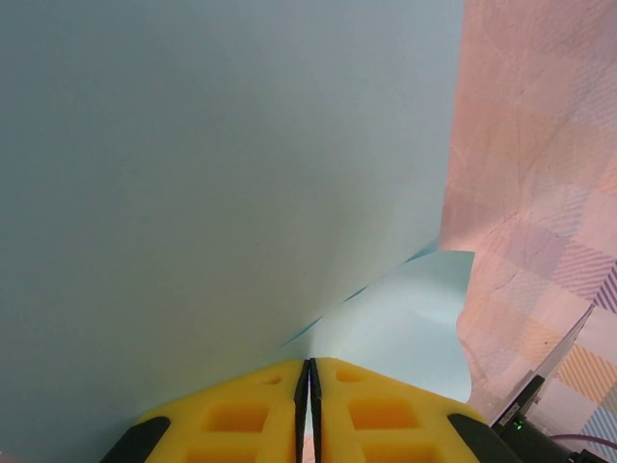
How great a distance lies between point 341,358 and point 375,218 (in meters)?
0.041

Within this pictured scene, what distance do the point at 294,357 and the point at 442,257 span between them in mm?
54

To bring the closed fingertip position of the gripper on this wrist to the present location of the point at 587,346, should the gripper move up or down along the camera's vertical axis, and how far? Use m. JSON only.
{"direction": "down", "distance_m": 0.162}

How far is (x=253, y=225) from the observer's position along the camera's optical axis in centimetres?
6.3

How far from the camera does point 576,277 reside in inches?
13.29

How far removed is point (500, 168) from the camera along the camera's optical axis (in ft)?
0.393

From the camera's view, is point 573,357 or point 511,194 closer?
point 511,194

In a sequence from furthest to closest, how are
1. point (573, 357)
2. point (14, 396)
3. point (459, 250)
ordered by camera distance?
point (573, 357) → point (459, 250) → point (14, 396)

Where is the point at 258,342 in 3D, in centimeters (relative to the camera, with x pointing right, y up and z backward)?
(-0.9, -2.3, -7.8)

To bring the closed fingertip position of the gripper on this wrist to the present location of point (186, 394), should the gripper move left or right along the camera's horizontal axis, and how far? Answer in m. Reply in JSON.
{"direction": "left", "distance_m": 0.023}

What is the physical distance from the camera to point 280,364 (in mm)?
83

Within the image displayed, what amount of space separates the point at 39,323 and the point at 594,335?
80.5 centimetres

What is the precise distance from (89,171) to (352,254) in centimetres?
5.6

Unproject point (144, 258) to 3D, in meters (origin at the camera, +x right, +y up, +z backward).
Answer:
(-0.022, -0.004, -0.053)

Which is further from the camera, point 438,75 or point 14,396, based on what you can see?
point 438,75

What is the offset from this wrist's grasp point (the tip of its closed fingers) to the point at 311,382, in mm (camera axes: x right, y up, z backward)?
(1, 1, 8)

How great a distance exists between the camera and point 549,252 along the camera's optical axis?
22.2 cm

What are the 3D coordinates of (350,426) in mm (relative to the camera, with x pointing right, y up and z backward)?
(7, -30, -59)

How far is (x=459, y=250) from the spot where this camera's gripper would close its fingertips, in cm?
6.9

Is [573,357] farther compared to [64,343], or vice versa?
[573,357]

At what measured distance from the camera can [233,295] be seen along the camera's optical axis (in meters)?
0.067

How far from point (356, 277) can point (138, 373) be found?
0.050 metres

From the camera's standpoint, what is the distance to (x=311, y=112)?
0.061m

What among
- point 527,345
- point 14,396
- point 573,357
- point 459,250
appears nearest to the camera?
point 14,396

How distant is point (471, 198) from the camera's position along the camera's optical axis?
0.115m

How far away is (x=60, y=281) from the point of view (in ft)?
0.153
